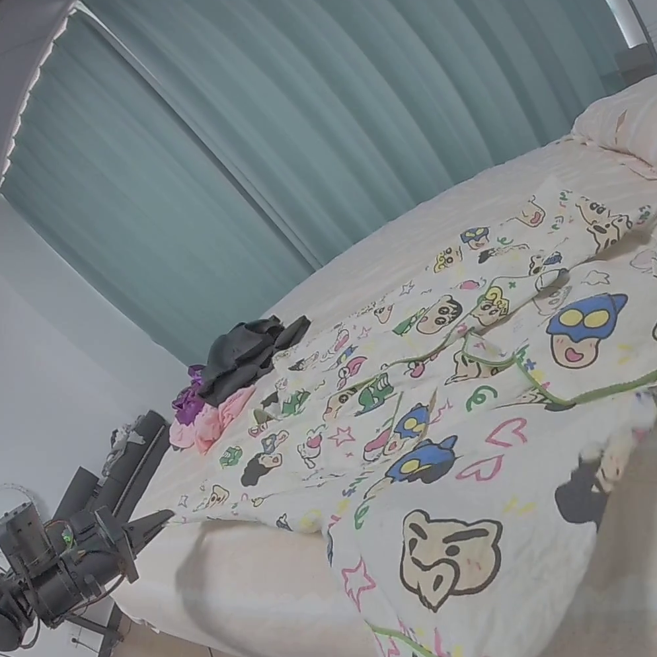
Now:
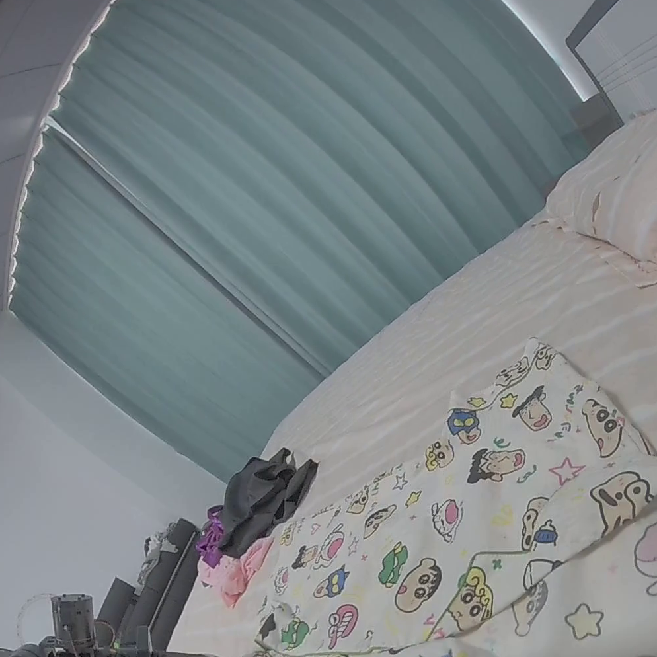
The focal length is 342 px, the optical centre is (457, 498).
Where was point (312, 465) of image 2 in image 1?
[305, 322]
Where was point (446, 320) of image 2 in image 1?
[459, 208]
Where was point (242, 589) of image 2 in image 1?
[217, 435]
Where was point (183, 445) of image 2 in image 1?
[161, 336]
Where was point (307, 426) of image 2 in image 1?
[299, 302]
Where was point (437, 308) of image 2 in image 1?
[450, 202]
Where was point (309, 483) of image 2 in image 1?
[300, 336]
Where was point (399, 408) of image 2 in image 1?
[404, 265]
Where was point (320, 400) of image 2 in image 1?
[315, 285]
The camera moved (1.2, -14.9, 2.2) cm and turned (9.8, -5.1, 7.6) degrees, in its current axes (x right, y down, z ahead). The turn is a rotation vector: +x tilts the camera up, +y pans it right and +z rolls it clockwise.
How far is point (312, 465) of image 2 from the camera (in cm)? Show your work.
Match in image 1: (305, 322)
Lens distortion: too large to triangulate
Depth ~ 72.6 cm
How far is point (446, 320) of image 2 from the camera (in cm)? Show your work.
Match in image 1: (459, 208)
Lens distortion: too large to triangulate
Depth ~ 76.8 cm
